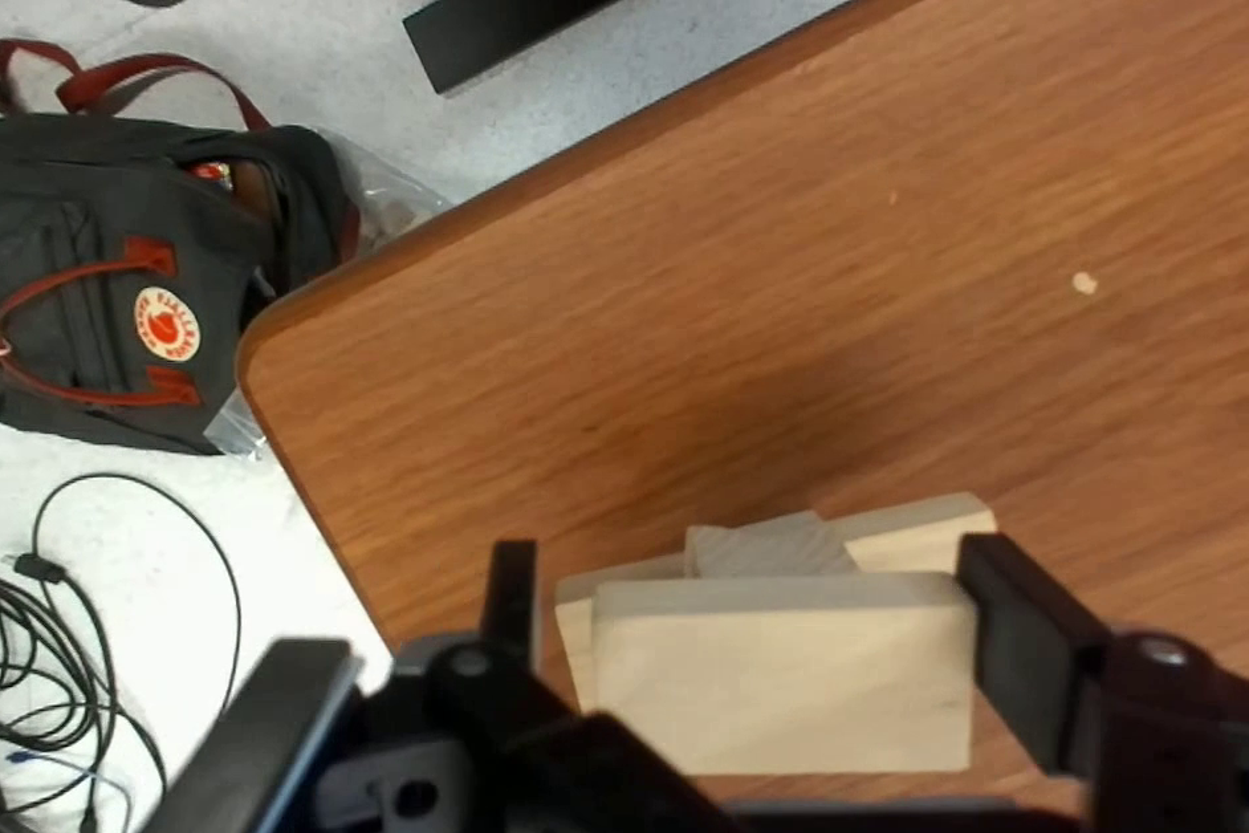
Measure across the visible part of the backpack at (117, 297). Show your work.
Physical span: about 34.1 cm
Opposite edges: (104, 444), (139, 55)
Apparent span = sqrt((139 - 104)^2 + (444 - 55)^2) = 391 px
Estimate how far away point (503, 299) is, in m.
0.222
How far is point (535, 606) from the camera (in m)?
0.135
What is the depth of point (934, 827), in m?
0.093
